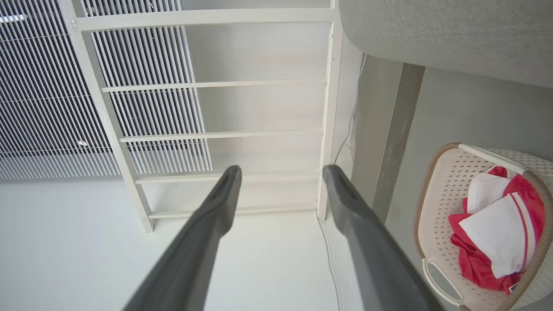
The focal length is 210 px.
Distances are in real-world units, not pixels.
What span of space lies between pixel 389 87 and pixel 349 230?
74.7 centimetres

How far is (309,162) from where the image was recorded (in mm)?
1163

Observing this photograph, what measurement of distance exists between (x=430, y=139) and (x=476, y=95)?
0.581 ft

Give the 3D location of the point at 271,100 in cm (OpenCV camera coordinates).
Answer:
(-3.1, -25.9, 104.1)

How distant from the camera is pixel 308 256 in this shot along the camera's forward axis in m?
1.00

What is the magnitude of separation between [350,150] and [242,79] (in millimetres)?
661

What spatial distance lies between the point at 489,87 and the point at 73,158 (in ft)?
5.48

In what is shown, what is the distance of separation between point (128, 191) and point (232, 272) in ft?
1.93

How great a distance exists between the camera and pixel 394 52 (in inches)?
12.00

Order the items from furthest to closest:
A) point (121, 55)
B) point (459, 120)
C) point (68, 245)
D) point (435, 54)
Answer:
point (68, 245), point (121, 55), point (459, 120), point (435, 54)

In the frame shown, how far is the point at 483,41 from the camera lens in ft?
0.51

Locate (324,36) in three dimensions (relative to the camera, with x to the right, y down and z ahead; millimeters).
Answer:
(199, -506, 909)

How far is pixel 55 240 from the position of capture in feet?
3.32

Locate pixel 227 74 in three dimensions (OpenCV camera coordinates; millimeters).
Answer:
(-230, -362, 973)

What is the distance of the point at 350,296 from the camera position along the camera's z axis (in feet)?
3.12

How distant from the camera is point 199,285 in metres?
0.07

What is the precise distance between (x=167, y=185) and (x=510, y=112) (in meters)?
1.25

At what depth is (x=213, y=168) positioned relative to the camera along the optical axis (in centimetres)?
102.9

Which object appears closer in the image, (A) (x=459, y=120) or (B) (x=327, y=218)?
(A) (x=459, y=120)

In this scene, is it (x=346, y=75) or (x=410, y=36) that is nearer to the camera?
(x=410, y=36)

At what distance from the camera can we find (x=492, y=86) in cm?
42.8

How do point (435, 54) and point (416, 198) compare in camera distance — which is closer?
point (435, 54)

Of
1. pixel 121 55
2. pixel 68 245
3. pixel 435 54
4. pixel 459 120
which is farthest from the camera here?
pixel 68 245
